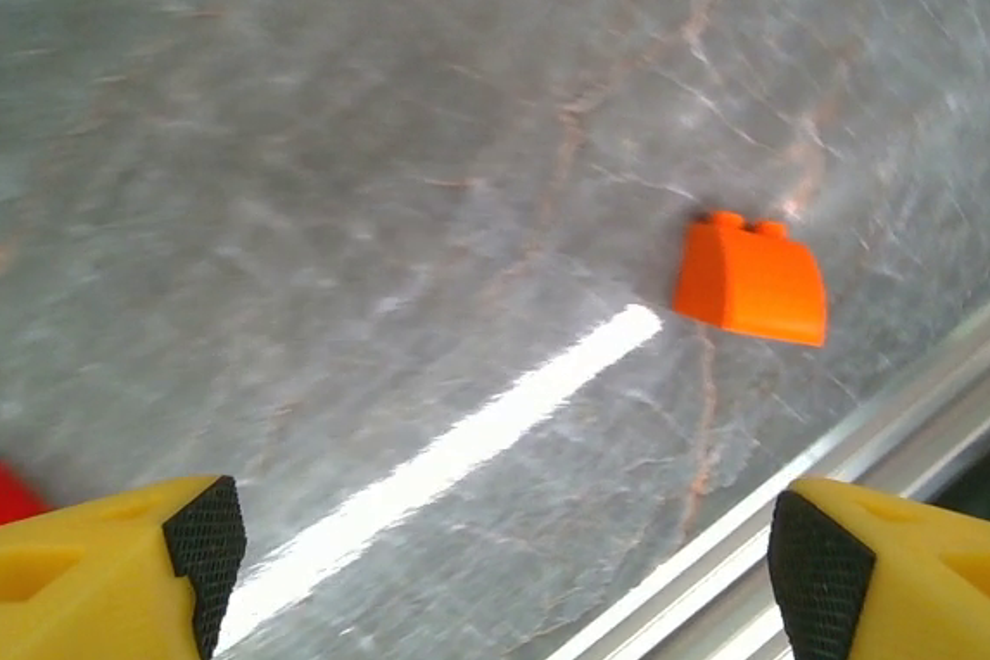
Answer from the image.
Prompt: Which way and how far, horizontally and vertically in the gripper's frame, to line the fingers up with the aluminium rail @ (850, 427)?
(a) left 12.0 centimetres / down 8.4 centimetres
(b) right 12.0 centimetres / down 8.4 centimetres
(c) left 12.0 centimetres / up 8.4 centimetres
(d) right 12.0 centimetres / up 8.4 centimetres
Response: b

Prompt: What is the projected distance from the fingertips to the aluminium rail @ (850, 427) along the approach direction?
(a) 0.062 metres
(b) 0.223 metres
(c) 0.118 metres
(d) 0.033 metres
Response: c

